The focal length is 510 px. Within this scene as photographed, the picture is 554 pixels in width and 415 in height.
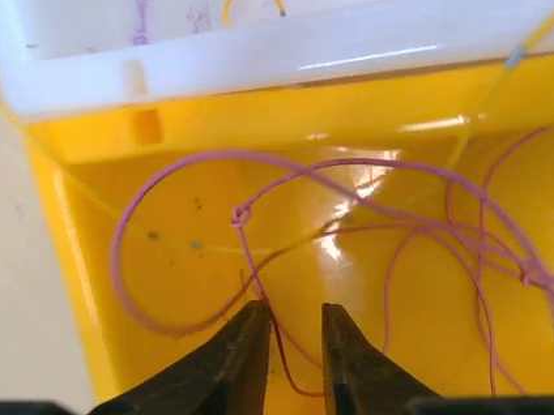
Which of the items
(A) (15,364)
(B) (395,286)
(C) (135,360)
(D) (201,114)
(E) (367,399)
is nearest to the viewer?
(E) (367,399)

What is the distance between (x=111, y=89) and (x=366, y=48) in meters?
0.051

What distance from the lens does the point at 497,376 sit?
0.538ft

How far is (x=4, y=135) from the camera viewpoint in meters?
0.235

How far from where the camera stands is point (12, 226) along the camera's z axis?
247 mm

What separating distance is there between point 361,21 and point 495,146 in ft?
0.283

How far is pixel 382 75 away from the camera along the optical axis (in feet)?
0.275

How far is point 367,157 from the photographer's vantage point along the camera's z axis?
0.166m

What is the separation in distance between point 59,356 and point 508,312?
21.3 cm

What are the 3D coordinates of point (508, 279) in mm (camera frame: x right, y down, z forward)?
(74, 23, 157)

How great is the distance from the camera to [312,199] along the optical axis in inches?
7.00

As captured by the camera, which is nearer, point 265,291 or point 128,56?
point 128,56

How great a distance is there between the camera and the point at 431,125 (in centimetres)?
8.3

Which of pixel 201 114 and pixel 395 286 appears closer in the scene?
pixel 201 114

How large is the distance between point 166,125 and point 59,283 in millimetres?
171

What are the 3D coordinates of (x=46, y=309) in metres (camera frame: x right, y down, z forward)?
(-0.112, 0.050, 0.253)

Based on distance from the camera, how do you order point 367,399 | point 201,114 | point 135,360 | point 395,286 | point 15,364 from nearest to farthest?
1. point 367,399
2. point 201,114
3. point 135,360
4. point 395,286
5. point 15,364

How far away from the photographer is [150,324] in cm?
14.7

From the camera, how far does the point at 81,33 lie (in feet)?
0.427

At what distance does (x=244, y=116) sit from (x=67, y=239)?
5.7 cm

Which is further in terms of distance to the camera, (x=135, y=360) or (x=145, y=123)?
(x=135, y=360)

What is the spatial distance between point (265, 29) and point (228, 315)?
11.6cm

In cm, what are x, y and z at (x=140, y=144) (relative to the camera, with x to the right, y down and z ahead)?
(-2.7, -1.2, 10.5)
